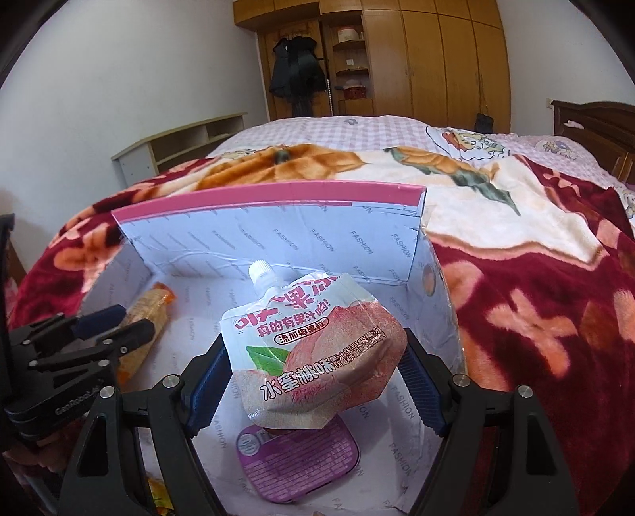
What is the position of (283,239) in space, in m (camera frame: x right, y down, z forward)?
(-0.024, -0.019, 0.168)

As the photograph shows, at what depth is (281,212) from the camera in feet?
0.494

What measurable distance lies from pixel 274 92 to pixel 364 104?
1.242 metres

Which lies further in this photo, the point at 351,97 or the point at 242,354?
the point at 351,97

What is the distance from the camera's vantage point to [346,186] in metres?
0.130

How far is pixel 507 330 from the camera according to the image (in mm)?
126

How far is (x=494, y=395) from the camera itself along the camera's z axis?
61 millimetres

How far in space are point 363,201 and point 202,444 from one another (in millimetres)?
177

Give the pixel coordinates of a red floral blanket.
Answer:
[535,317]

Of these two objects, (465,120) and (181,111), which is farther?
(465,120)

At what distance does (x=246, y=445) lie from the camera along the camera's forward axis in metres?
0.097

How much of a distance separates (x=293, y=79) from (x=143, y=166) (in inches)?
87.16

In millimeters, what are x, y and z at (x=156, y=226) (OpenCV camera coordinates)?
(-141, -35, 177)

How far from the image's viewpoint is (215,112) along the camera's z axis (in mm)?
1885

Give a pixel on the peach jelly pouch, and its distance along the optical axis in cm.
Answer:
(313, 349), 8.9 cm

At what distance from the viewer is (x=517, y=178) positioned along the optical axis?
37.3cm

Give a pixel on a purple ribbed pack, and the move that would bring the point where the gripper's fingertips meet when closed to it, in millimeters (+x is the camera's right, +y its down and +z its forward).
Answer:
[298,464], offset (-11, 58, -41)

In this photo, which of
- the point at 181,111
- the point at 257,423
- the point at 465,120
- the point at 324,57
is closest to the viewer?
the point at 257,423

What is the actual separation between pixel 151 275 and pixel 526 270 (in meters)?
0.407

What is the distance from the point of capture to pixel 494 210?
0.298 meters
